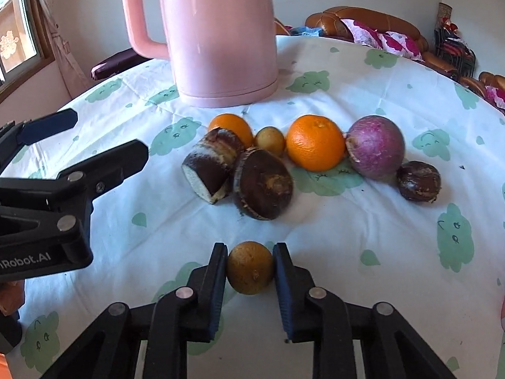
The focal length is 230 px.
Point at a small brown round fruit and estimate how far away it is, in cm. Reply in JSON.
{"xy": [250, 268], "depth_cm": 10.2}
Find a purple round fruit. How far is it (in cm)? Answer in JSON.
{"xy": [375, 146], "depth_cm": 13.6}
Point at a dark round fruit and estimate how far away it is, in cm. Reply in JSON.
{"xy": [419, 180], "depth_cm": 13.4}
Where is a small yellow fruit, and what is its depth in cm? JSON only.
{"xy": [270, 139], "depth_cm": 16.9}
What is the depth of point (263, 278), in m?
0.103
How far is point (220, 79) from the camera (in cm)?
22.6
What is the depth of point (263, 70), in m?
0.235
